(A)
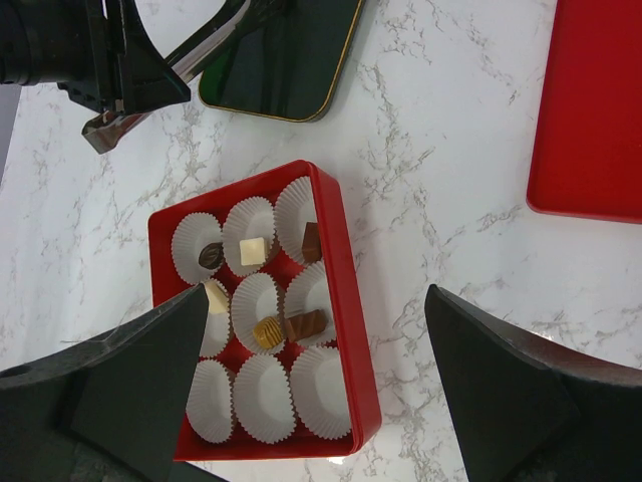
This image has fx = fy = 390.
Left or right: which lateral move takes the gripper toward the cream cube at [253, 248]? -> left
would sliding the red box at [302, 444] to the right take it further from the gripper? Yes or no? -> no
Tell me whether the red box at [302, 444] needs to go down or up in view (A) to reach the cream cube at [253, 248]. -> up
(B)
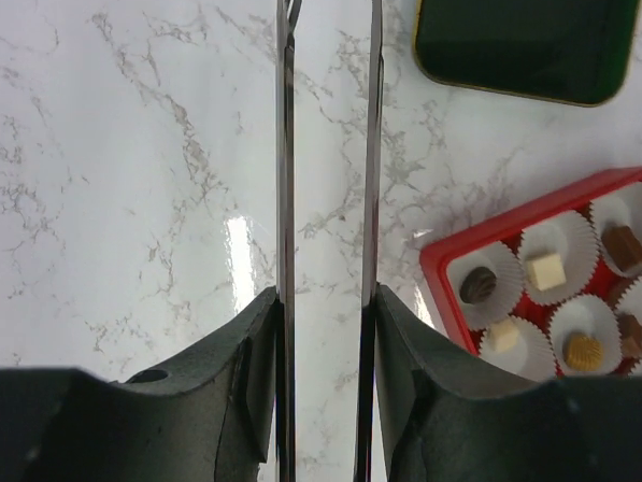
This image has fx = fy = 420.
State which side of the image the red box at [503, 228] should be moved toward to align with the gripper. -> left
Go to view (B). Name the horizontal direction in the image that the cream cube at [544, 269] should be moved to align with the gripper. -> left
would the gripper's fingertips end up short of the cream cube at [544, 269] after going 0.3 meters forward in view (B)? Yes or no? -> no
